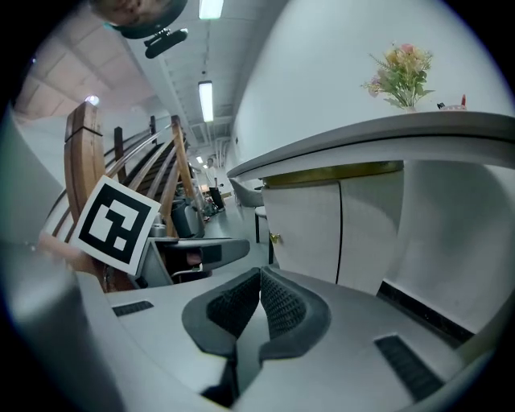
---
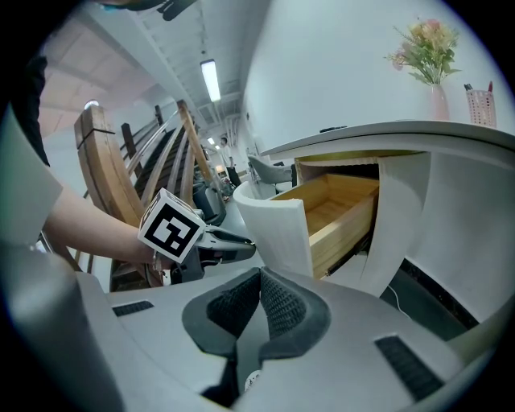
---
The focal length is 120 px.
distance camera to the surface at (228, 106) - 289 cm.
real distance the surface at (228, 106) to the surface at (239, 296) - 417 cm.
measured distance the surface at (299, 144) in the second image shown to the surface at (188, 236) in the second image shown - 20 cm.
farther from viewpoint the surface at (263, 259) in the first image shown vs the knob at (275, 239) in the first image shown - The surface at (263, 259) in the first image shown.
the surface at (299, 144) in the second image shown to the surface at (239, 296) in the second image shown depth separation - 9 cm.
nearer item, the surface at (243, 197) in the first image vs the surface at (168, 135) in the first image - The surface at (243, 197) in the first image.
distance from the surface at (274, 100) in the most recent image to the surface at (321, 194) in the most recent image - 156 cm.
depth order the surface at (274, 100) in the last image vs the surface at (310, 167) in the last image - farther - The surface at (274, 100) in the last image.
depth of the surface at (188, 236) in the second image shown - 14 cm.
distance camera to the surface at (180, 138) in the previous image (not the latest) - 205 cm.
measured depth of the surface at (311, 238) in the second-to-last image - 23 cm.
